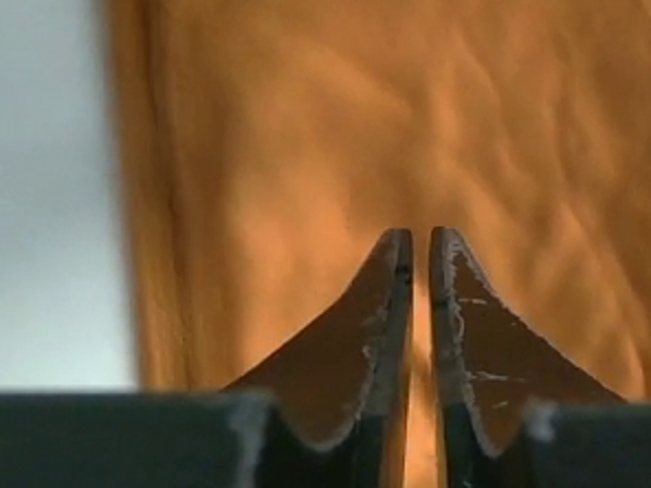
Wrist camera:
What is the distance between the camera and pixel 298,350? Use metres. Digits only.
0.095
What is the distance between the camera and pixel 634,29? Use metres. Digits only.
0.219
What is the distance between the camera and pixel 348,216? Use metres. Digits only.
0.184
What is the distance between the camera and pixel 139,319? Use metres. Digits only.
0.167
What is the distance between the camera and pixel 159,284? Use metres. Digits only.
0.164
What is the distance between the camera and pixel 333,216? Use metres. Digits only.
0.181
